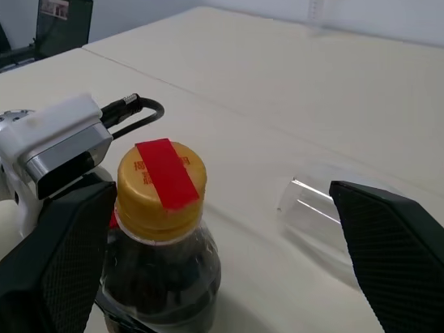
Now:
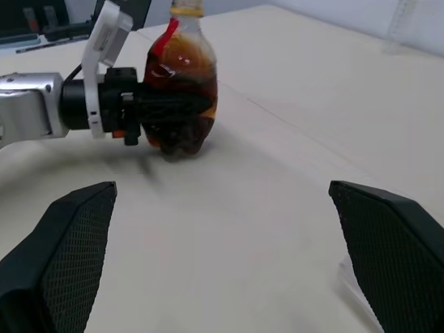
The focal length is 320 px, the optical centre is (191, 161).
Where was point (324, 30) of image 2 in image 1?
[255, 23]
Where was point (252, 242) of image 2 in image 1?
[213, 212]
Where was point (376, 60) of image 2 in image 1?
[302, 43]
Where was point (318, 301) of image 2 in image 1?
[273, 246]
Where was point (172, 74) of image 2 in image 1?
moved
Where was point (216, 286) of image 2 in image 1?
hidden
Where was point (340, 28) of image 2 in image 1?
[269, 19]
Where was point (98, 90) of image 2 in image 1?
moved
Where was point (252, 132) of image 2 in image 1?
[202, 122]
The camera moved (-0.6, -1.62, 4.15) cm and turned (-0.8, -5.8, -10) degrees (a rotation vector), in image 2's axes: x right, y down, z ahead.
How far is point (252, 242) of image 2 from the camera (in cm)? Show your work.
In image 1: (213, 212)
Lens distortion: small
Corrected for the turn = (213, 212) rotated by (0.8, 5.8, 10) degrees = (237, 214)
Parallax in y = 214 - 242 = -28 px
Pixels from centre = 214 - 161 = 53 px
Depth = (focal length * move down - pixels from centre * move ahead) / parallax = (320 * (-1.62) - 53 * 4.15) / (-28) = (-518.4 - 219.95) / (-28) = -738.35 / (-28) = 26.4 cm
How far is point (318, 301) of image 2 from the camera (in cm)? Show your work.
In image 1: (273, 246)
Lens distortion: small
Corrected for the turn = (273, 246) rotated by (0.8, 5.8, 10) degrees = (292, 260)
Parallax in y = 260 - 301 = -41 px
Pixels from centre = 260 - 161 = 99 px
Depth = (focal length * move down - pixels from centre * move ahead) / parallax = (320 * (-1.62) - 99 * 4.15) / (-41) = (-518.4 - 410.85) / (-41) = -929.25 / (-41) = 22.7 cm
